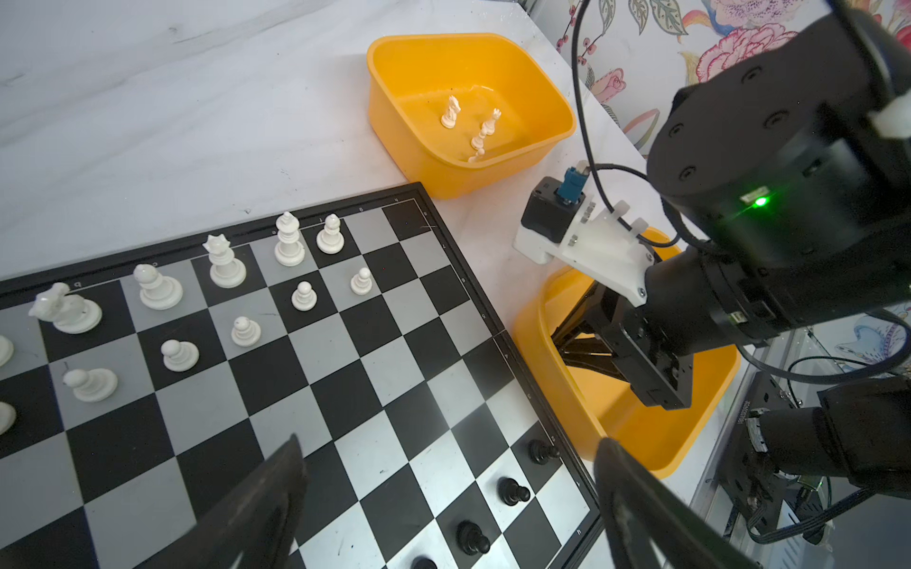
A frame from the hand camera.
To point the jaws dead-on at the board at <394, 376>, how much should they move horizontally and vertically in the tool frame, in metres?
Left: 0.039 metres; down: 0.078 metres
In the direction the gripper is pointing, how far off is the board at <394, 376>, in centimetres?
11.7 centimetres
